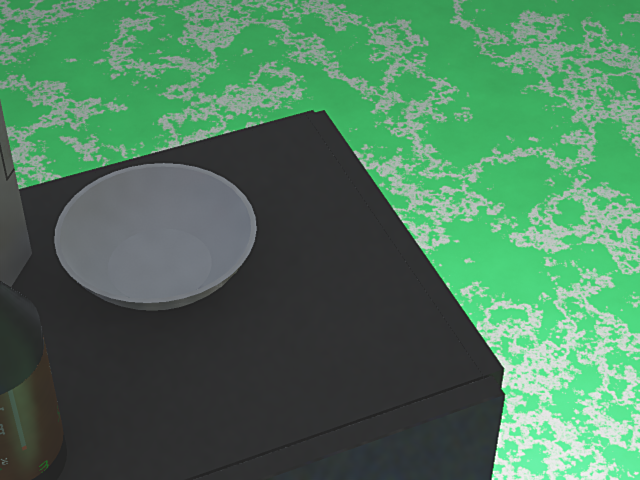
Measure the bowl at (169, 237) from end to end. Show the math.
Real size ≈ 10.9 cm
Opposite edges: (55, 237), (254, 237)
Size in the image = 254 − 55 = 199 px
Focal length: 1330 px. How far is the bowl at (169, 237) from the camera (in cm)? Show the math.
Depth = focal length × real size / size in the image = 1330 × 10.9 / 199 = 72.8 cm
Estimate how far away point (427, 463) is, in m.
0.706
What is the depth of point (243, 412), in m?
0.682
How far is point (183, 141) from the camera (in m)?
1.716
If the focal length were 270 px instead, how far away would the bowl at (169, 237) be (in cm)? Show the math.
Depth = focal length × real size / size in the image = 270 × 10.9 / 199 = 14.8 cm
